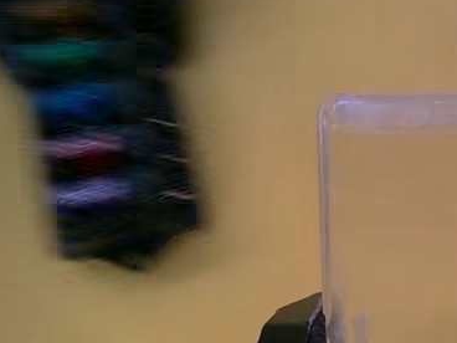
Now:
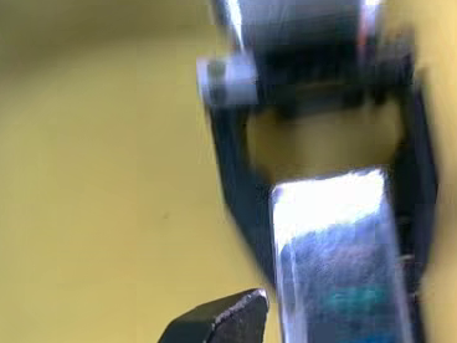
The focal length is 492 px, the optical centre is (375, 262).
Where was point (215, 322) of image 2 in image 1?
on the gripper
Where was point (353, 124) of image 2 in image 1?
out of view
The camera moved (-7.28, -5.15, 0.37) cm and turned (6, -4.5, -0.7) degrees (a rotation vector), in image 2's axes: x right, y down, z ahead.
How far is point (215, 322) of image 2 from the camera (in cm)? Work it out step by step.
Same point in image 1: it moves with the camera, so can't triangulate
Depth ≈ 7.5 cm
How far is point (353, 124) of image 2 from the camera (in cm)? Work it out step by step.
Same point in image 1: out of view, so can't triangulate
Depth ≈ 20.4 cm
